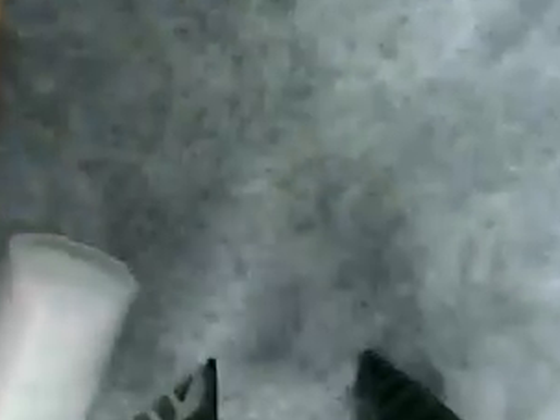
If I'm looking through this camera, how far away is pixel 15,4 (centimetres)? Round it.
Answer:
11 cm
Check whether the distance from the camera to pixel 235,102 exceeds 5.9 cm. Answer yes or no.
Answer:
yes
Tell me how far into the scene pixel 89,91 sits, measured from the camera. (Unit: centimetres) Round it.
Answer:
12 cm
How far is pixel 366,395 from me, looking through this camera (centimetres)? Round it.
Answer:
12 cm
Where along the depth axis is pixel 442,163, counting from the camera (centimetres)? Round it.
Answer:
11 cm
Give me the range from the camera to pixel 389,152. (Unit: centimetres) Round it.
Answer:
11 cm
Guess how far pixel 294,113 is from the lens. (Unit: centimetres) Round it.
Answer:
11 cm
